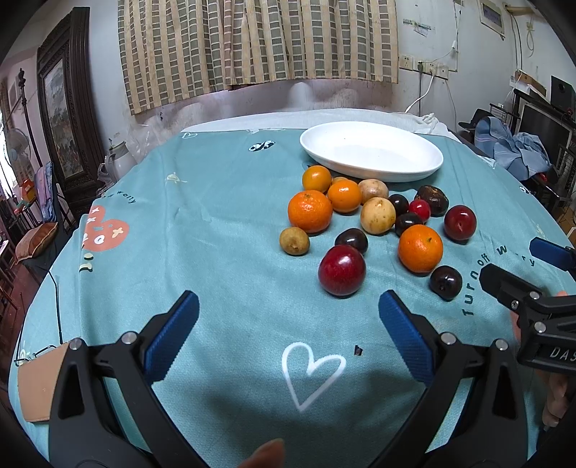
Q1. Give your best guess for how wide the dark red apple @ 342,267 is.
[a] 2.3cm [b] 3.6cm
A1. b

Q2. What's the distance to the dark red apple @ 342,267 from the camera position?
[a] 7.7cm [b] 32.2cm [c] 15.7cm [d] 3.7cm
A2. c

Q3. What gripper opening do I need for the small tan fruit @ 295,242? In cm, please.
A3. 2.7cm

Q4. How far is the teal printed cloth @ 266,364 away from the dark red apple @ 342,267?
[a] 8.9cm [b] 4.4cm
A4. a

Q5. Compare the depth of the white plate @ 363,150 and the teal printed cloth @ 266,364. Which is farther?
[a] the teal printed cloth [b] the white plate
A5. b

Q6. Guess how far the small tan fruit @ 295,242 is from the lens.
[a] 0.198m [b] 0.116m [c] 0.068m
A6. a

